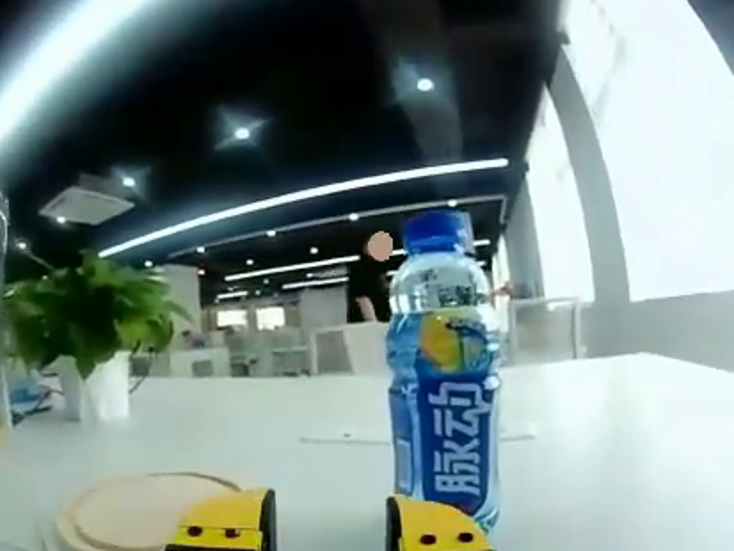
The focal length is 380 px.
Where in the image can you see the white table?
(674, 480)

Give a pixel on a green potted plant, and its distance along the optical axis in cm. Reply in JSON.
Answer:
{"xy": [93, 324], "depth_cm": 49.0}

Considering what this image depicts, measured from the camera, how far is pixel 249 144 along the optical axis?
10.806ft

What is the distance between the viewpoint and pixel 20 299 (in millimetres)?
394

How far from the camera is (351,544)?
19.4cm

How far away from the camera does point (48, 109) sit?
6.433 ft

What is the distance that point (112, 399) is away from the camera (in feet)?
1.783

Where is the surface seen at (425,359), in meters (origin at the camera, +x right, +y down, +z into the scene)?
(0.032, 0.045, 0.197)

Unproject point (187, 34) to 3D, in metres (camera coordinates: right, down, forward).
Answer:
(-1.129, -1.646, 1.916)

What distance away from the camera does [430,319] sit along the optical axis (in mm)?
198

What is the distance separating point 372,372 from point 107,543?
1280 millimetres

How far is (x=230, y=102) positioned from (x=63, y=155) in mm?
1710

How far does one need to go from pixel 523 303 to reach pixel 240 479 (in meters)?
2.033

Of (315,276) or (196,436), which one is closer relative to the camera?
(196,436)

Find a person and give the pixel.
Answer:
(370, 278)

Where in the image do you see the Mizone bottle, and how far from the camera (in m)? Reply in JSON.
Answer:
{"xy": [445, 377], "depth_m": 0.193}

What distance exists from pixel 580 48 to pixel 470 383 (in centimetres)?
255.7

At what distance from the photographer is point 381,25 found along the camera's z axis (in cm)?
221.8

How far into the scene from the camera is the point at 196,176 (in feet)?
11.744

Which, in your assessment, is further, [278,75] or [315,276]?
[315,276]

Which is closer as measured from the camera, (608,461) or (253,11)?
(608,461)
